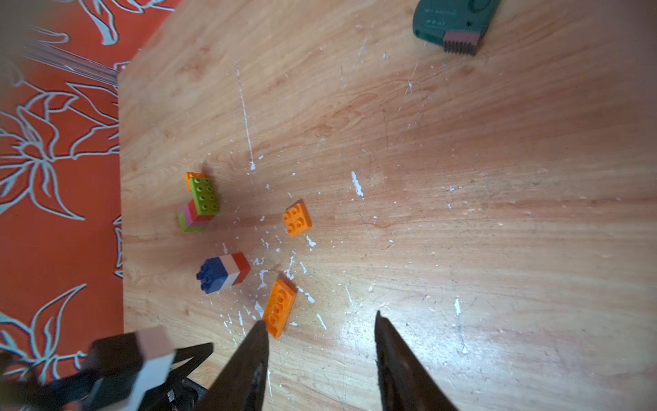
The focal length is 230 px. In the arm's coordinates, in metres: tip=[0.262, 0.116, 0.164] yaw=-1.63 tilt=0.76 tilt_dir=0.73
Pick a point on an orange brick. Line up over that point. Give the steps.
Orange brick: pixel (295, 217)
Spot straight below the gripper: (411, 263)
Error right in the picture ~ -0.136 m
Error up in the picture ~ 0.038 m
Picture right, in the arm's axes = (cos(yaw), sin(yaw)) = (cos(-1.63), sin(-1.63)) = (-0.059, -0.998)
Picture up, in the arm's axes = (-sin(yaw), cos(yaw)) = (0.998, -0.059)
Move = error right * picture right + error up * picture up = -0.136 * (-0.059, -0.998) + 0.038 * (0.998, -0.059) = (0.046, 0.133) m
Goal = tip + move = (0.262, 0.116) + (0.046, 0.133) = (0.308, 0.249) m
Length of the move = sqrt(0.046**2 + 0.133**2) = 0.141 m
Lined up already (within 0.02 m)? 0.141 >= 0.02, so no
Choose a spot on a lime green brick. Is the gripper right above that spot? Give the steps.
Lime green brick: pixel (204, 194)
Spot straight below the gripper: (411, 263)
Error right in the picture ~ -0.327 m
Error up in the picture ~ 0.071 m
Picture right, in the arm's axes = (cos(yaw), sin(yaw)) = (cos(-1.63), sin(-1.63)) = (-0.059, -0.998)
Picture up, in the arm's axes = (-sin(yaw), cos(yaw)) = (0.998, -0.059)
Move = error right * picture right + error up * picture up = -0.327 * (-0.059, -0.998) + 0.071 * (0.998, -0.059) = (0.090, 0.322) m
Goal = tip + move = (0.262, 0.116) + (0.090, 0.322) = (0.352, 0.438) m
Length of the move = sqrt(0.090**2 + 0.322**2) = 0.334 m
Lined up (within 0.02 m)? 0.334 >= 0.02, so no
